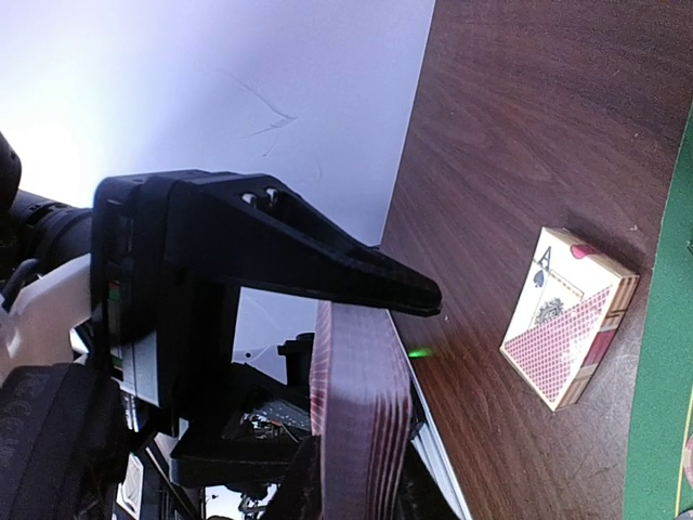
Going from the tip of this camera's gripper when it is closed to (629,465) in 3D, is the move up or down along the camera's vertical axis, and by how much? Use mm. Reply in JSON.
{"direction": "down", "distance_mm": 57}

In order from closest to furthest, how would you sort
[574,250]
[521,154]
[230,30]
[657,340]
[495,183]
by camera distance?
[657,340]
[574,250]
[521,154]
[495,183]
[230,30]

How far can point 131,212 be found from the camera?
8.6cm

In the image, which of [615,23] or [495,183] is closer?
[615,23]

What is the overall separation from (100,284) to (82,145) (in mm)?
486

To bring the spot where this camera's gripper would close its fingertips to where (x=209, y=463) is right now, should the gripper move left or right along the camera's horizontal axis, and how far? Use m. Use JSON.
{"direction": "left", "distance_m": 0.050}

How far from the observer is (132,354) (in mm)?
92

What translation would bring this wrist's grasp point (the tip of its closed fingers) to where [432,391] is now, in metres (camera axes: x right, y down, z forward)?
(0.085, 0.090, 0.281)

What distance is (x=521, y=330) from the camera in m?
0.216

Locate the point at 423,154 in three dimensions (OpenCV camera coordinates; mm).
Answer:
(82, -117, 402)

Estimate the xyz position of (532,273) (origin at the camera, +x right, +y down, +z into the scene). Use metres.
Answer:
(0.111, 0.010, 0.208)

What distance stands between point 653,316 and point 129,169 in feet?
1.943

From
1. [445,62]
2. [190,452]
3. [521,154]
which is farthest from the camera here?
[445,62]

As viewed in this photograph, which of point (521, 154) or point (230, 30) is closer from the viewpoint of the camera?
point (521, 154)

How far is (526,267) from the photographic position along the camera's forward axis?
0.792 ft

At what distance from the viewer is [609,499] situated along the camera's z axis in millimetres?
144

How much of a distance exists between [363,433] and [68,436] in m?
0.054

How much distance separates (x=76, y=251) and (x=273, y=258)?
0.249 ft

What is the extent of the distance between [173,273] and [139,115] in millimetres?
447

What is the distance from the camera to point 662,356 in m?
0.130

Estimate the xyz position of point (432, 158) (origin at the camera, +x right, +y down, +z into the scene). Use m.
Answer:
(0.087, -0.107, 0.381)

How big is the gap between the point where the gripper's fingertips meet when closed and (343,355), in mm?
38

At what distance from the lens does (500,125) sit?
264mm

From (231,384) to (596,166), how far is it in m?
0.225

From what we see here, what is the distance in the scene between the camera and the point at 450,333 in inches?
13.49

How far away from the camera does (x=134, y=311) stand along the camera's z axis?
8.8 cm

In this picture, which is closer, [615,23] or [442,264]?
[615,23]
